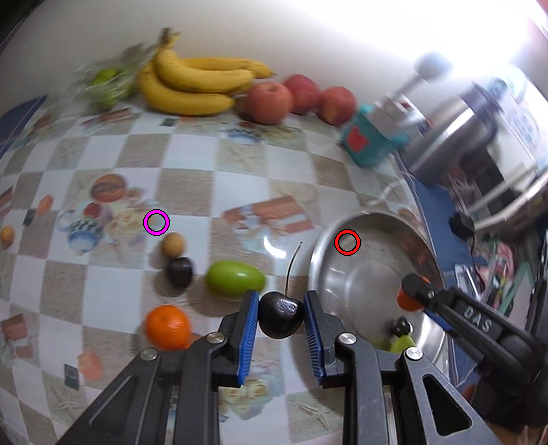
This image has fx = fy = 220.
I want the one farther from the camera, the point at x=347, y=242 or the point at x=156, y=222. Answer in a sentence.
It's the point at x=347, y=242.
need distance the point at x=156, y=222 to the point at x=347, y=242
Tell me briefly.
Estimated: 22.4 centimetres.
